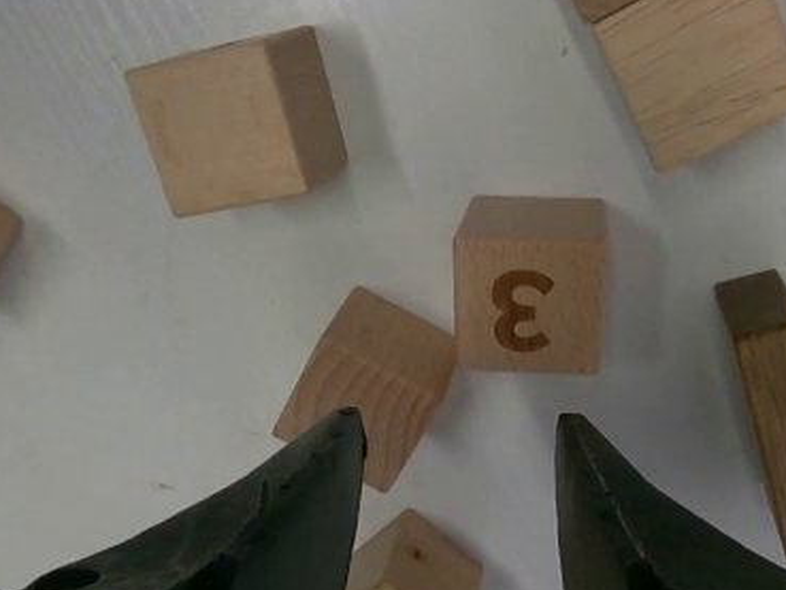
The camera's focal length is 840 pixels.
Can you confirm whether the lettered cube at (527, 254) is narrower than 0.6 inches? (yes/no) No.
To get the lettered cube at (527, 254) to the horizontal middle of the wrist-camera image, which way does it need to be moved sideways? left
